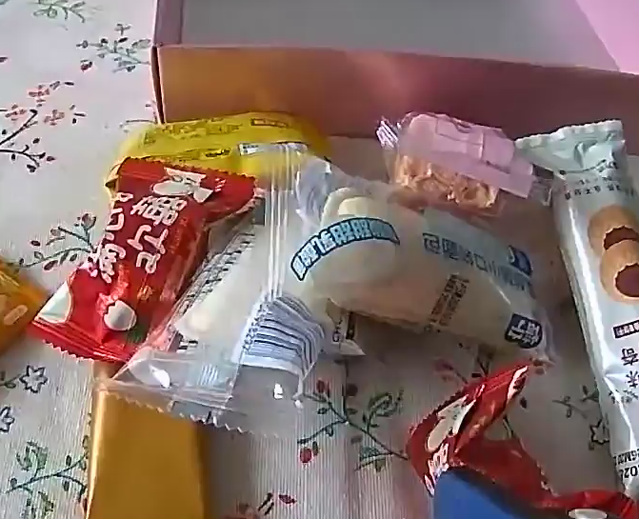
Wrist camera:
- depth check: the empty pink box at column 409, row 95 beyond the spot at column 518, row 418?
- Yes.
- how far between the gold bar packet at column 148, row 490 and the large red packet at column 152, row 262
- About 66 mm, straight-line.
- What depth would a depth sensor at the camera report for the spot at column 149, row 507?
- About 182 mm.
